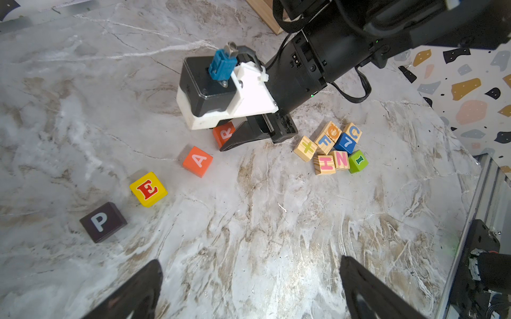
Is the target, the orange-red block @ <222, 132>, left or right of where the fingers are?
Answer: left
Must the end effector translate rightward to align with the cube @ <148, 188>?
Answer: no
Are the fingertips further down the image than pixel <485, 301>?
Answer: no
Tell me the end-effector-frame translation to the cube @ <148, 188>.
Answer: 12.1 centimetres left; 2.8 centimetres down; 11.2 centimetres forward
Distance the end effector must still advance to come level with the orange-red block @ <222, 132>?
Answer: 19.0 centimetres
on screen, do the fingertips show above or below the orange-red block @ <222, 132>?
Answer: below
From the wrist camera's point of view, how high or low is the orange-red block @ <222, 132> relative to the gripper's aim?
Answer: 1.1 centimetres up
